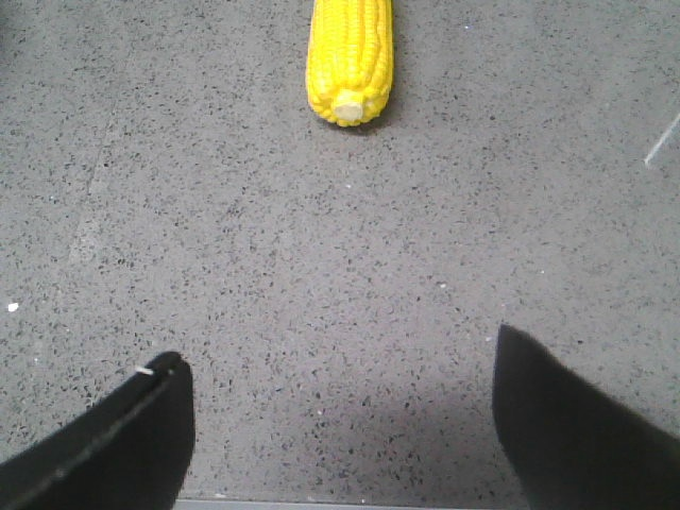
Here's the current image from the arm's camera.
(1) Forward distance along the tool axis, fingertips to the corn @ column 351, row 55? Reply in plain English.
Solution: The fingertips would draw level with the corn @ column 351, row 55 after a forward move of 21.0 cm.
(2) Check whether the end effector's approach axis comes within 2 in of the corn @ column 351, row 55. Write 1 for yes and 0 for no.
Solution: 0
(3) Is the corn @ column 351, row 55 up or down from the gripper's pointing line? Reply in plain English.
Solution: To aim directly at the corn @ column 351, row 55, the end effector must shift, in its own frame, up.
